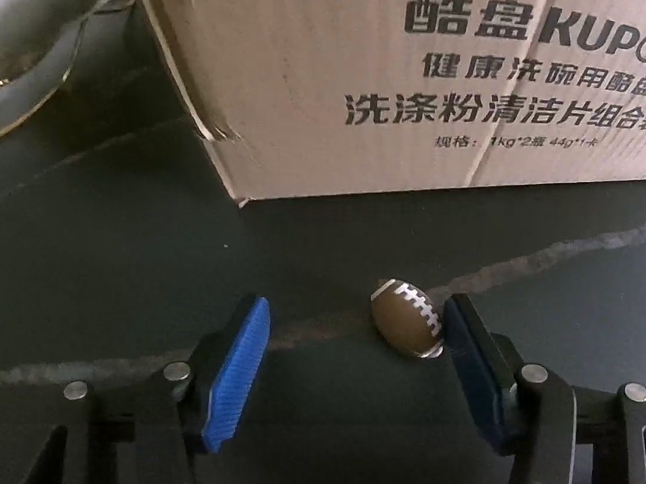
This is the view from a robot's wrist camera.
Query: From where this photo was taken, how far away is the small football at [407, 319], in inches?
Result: Approximately 4.5 in
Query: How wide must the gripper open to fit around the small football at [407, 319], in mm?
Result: Approximately 22 mm
